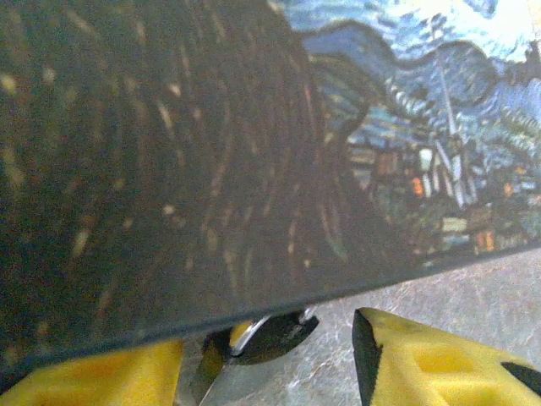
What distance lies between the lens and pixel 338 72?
44mm

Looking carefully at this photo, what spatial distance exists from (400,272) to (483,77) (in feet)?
0.183

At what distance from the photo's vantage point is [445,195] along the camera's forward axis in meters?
0.055

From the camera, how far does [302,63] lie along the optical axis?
40mm

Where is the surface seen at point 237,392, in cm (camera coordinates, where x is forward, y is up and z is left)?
(9.2, -5.2, 0.8)

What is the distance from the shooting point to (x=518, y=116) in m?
0.081

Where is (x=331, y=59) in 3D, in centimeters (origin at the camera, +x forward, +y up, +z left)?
(4.3, 1.9, -0.9)

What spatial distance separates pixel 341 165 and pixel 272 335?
0.182ft

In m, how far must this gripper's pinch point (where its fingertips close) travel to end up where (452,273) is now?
0.149

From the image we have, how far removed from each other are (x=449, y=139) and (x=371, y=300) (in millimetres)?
108

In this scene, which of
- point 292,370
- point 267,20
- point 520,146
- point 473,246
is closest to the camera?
point 267,20

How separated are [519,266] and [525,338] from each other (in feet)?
0.170

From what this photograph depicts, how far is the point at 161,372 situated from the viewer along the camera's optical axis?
7.4 centimetres

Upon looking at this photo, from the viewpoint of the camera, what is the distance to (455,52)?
66 mm

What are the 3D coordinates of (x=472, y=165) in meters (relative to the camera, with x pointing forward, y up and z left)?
(0.063, 0.007, -0.039)

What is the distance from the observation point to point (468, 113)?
0.065 metres

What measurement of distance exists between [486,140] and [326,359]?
99mm

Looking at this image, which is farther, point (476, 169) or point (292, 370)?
point (292, 370)

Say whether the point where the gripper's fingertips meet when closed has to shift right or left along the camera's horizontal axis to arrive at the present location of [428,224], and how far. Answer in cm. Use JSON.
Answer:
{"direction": "right", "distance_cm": 2.4}

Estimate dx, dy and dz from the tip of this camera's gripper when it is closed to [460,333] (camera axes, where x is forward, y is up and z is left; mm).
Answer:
(94, -39, -109)

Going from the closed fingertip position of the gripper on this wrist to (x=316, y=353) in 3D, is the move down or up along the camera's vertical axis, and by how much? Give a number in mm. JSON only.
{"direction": "down", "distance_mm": 23}

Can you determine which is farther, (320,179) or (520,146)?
(520,146)

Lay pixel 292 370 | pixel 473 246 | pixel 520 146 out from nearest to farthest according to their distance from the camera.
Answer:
pixel 473 246 → pixel 520 146 → pixel 292 370

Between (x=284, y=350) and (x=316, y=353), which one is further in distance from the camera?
(x=316, y=353)

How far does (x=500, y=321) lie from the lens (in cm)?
21.8

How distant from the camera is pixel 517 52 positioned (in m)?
0.088
